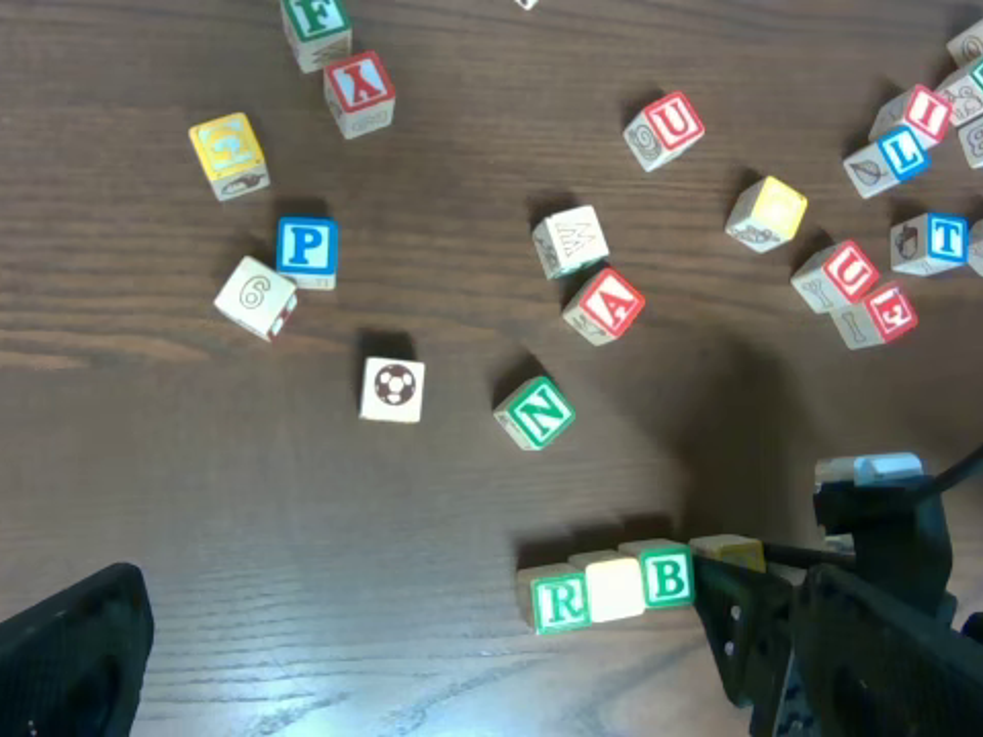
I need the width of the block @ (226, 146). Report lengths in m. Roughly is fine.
Probably around 0.03 metres.
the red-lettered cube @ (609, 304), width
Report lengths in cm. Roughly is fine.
Best guess: 4 centimetres.
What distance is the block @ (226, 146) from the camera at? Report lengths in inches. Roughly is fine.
13 inches.
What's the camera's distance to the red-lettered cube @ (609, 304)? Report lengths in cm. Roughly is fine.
The red-lettered cube @ (609, 304) sits about 37 centimetres away.
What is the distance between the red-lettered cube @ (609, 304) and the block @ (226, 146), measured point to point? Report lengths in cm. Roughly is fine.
Around 22 centimetres, point to point.
